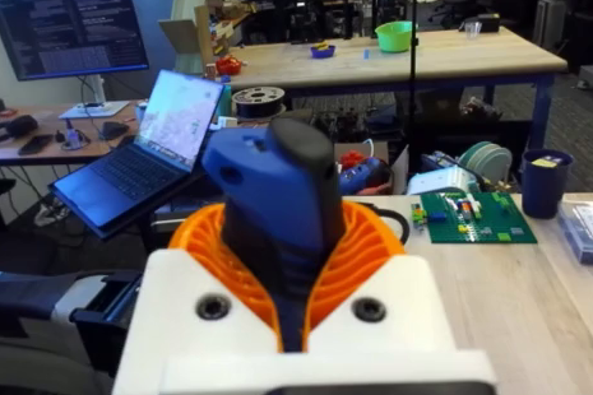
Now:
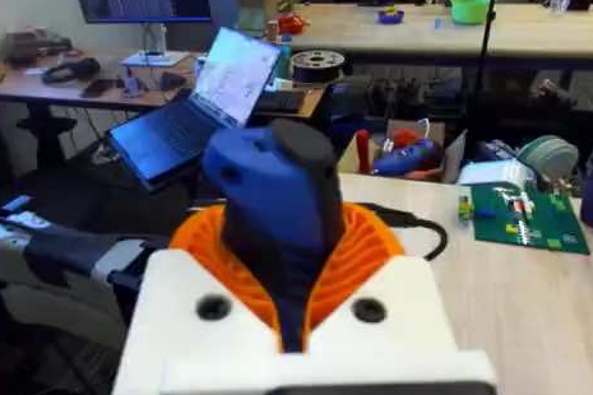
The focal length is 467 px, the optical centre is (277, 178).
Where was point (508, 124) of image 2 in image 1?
[444, 139]
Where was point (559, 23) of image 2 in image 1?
[475, 44]
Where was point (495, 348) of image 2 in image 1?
[466, 340]
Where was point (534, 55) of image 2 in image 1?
[458, 74]
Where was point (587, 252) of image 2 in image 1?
[534, 241]
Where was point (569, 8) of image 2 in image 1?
[481, 31]
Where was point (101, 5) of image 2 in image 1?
[33, 62]
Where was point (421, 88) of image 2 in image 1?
[360, 116]
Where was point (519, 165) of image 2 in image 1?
[461, 170]
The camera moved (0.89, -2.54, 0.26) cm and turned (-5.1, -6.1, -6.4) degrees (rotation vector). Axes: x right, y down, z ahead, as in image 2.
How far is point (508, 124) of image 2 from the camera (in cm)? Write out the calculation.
Same point in image 1: (444, 139)
Lens distortion: small
Corrected for the turn = (444, 139) rotated by (5.1, 6.1, 6.4) degrees = (510, 117)
Disparity in y = 117 - 124 = -7 px, too small to triangulate
Depth ≈ 195.8 cm
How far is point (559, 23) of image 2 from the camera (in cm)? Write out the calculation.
Same point in image 1: (475, 44)
Lens distortion: small
Corrected for the turn = (475, 44) rotated by (5.1, 6.1, 6.4) degrees = (561, 17)
Disparity in y = 17 - 23 = -6 px, too small to triangulate
Depth ≈ 210.7 cm
